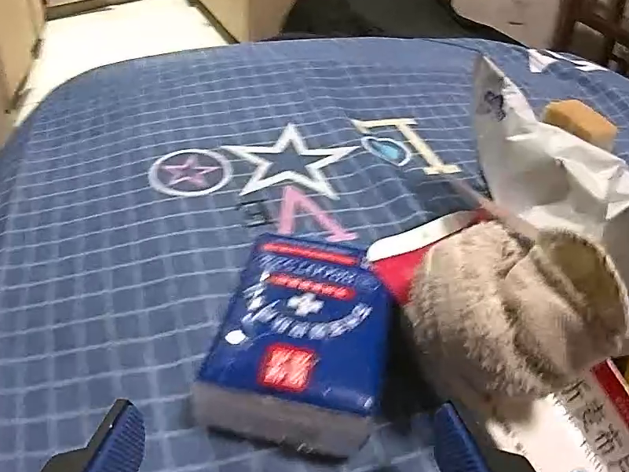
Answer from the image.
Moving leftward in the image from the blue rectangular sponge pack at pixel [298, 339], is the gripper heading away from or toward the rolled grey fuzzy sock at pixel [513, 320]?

Away from.

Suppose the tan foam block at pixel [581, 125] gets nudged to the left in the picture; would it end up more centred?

Yes.

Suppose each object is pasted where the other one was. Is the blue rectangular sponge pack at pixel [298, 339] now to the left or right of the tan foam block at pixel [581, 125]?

Right.

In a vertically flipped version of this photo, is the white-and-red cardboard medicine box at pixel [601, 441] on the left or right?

Right.

